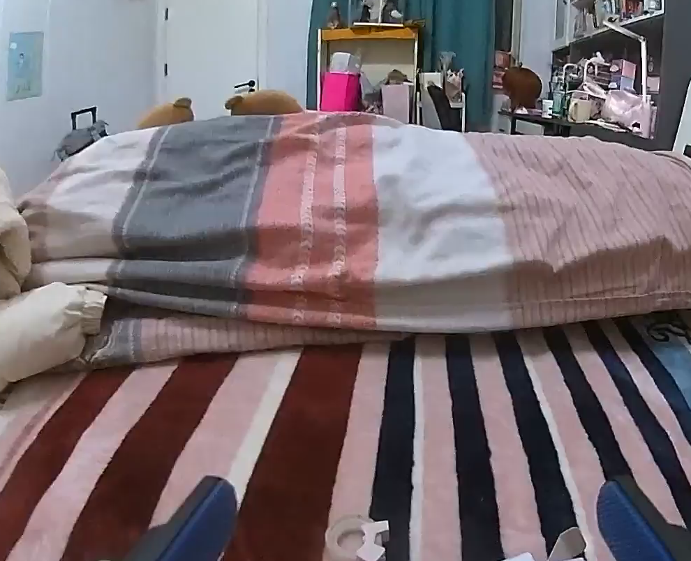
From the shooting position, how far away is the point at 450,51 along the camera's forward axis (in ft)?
7.96

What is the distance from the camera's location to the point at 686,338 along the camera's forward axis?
48.7 centimetres

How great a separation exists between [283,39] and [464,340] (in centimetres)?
286.1

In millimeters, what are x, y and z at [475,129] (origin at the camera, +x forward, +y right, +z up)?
(2611, 809, 1021)

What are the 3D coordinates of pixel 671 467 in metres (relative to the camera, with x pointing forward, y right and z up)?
(0.289, 0.305, -0.168)

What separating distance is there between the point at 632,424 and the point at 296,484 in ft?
1.12

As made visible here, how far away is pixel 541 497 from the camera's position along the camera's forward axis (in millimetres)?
289

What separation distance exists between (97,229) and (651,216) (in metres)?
0.74

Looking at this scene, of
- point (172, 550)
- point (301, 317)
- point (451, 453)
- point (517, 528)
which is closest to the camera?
point (172, 550)

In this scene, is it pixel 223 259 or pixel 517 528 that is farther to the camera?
pixel 223 259

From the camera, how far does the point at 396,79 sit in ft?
8.37

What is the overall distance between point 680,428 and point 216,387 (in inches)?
20.35

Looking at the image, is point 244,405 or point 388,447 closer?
point 388,447

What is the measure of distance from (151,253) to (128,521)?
0.33 metres

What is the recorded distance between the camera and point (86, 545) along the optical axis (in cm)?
25.3

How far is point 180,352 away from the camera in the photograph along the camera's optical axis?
0.49 metres

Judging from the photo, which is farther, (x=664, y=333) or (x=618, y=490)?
(x=664, y=333)

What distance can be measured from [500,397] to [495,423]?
0.149 ft

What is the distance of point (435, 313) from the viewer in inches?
19.61

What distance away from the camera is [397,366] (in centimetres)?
48.0

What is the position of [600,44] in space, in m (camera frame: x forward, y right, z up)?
(1.701, 1.229, 1.314)

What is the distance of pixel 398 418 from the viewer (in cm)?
39.9

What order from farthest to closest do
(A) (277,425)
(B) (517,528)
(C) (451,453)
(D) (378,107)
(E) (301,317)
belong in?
(D) (378,107), (E) (301,317), (A) (277,425), (C) (451,453), (B) (517,528)
